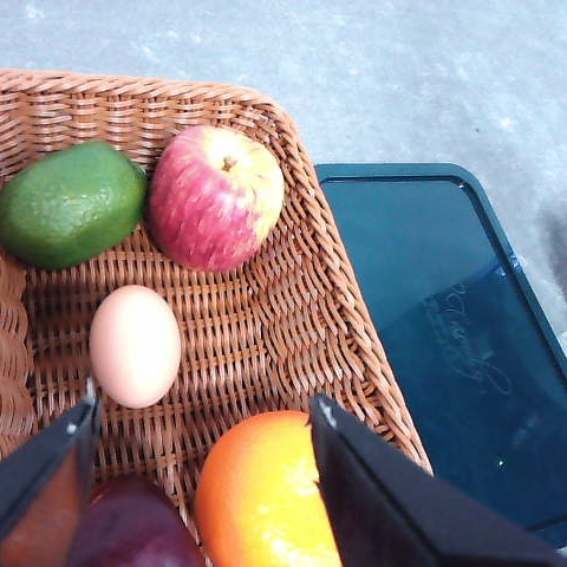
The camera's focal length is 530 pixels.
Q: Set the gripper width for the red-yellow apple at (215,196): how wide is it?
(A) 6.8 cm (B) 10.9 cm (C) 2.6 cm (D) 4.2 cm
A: (A)
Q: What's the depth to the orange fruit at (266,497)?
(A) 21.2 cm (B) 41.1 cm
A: (A)
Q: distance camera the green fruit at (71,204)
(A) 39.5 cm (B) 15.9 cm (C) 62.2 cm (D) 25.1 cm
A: (D)
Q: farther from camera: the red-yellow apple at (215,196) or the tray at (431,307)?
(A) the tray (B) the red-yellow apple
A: (A)
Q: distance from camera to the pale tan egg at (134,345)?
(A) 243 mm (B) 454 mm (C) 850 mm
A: (A)
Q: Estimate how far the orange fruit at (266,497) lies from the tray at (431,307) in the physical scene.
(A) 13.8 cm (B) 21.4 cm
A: (B)
